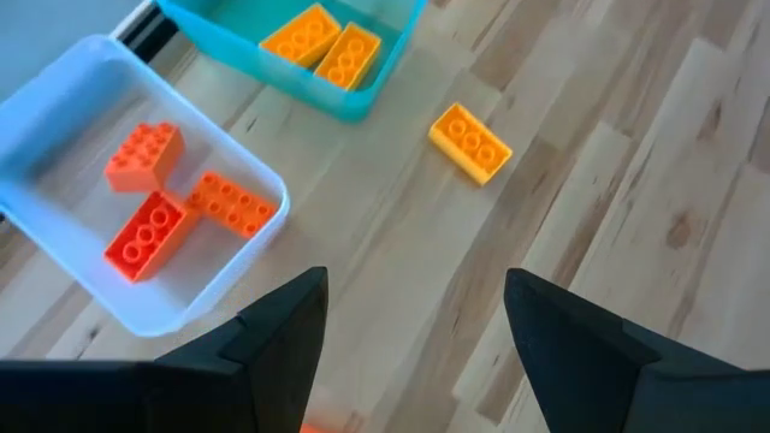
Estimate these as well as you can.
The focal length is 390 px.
**Question:** Reading this photo left to right like a line of text, which comes first, the yellow-orange block at pixel column 466, row 140 or the orange-red block at pixel column 150, row 238?
**Answer:** the orange-red block

**Question:** If the yellow-orange block at pixel column 466, row 140 were pulled directly toward the orange-red block at pixel column 150, row 238, would it move to the right or left in the image?
**Answer:** left

**Question:** Could the gripper sweep through the whole left half of the photo and hit the part of the teal bin at pixel column 201, row 19?
**Answer:** yes

**Question:** Trimming the image upward from its lower edge, which of the orange-red block at pixel column 150, row 238 or the yellow-orange block at pixel column 466, row 140 is the first to be trimmed off?
**Answer:** the orange-red block

